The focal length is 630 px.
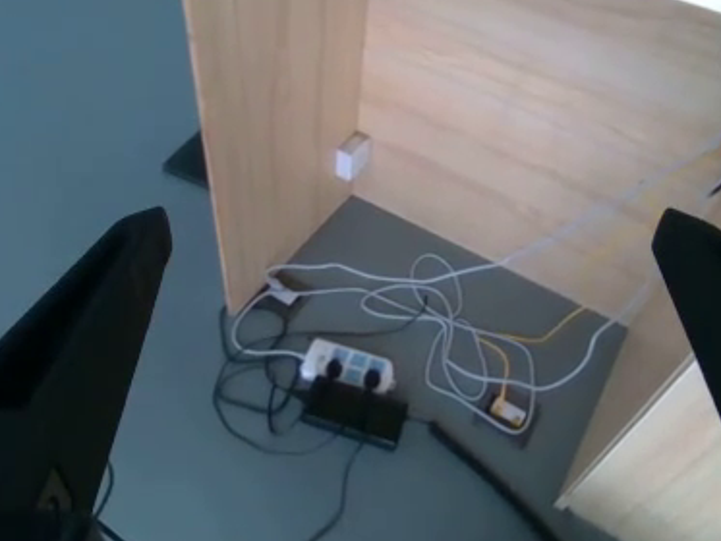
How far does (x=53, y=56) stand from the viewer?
1879 mm

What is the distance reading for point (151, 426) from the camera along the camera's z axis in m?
1.225

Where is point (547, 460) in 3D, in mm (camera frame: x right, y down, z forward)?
(360, 367, 1238)

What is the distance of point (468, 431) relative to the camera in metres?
1.261

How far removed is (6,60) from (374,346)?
55.78 inches

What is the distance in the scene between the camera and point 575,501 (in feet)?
3.688

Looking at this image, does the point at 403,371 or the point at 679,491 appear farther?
the point at 403,371

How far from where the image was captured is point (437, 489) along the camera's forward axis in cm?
119.0

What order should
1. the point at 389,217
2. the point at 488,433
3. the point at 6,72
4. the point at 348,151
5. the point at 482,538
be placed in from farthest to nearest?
1. the point at 6,72
2. the point at 389,217
3. the point at 348,151
4. the point at 488,433
5. the point at 482,538

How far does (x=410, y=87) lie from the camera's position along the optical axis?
4.210ft

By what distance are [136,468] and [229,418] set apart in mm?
185

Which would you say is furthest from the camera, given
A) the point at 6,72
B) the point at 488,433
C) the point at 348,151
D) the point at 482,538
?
the point at 6,72

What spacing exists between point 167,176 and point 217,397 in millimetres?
623

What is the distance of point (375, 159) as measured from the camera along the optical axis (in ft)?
4.807

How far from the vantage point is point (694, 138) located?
105.9 centimetres

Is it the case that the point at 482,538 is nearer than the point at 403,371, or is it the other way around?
the point at 482,538

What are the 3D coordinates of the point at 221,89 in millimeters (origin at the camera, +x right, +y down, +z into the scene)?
(-214, -276, 968)

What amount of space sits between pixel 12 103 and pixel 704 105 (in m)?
1.697

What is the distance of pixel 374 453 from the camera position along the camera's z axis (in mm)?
1221

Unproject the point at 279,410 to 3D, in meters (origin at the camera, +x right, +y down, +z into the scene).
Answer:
(-0.161, 0.274, 1.262)

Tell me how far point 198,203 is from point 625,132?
0.974 meters

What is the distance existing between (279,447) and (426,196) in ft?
2.095

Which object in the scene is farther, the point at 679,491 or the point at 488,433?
the point at 488,433
